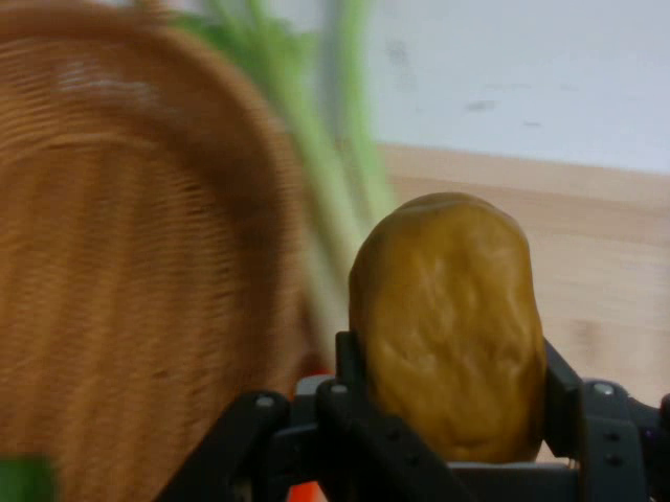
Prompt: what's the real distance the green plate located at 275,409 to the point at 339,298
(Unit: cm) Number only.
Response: not found

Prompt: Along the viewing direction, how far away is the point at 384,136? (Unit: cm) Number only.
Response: 40.6

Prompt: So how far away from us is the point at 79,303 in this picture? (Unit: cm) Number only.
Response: 34.9

